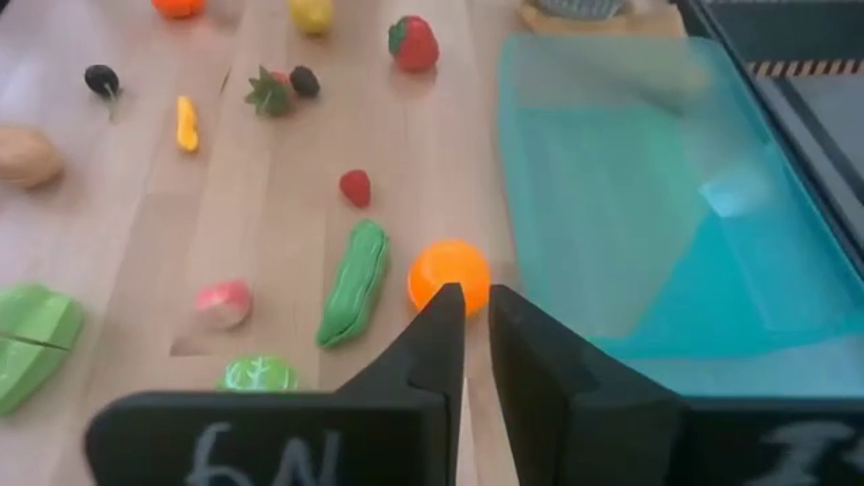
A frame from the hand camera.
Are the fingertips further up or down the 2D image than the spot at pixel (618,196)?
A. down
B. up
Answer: A. down
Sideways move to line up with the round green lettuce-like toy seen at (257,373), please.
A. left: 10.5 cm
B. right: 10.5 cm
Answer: A. left: 10.5 cm
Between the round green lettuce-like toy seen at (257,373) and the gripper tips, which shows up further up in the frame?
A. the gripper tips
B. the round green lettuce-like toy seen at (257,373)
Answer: A. the gripper tips
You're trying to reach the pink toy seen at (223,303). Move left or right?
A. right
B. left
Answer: B. left
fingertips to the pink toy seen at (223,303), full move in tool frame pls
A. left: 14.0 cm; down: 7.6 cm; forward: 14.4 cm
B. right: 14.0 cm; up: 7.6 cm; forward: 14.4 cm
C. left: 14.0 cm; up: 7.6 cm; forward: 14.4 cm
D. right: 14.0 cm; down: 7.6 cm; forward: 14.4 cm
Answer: A. left: 14.0 cm; down: 7.6 cm; forward: 14.4 cm
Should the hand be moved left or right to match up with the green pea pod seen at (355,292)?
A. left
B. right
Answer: A. left
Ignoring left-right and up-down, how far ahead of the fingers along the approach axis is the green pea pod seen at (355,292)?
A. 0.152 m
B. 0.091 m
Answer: A. 0.152 m
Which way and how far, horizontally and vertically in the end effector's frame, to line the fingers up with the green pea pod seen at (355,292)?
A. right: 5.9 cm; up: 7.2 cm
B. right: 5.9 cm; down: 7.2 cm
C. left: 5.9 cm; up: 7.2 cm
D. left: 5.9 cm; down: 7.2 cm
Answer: D. left: 5.9 cm; down: 7.2 cm
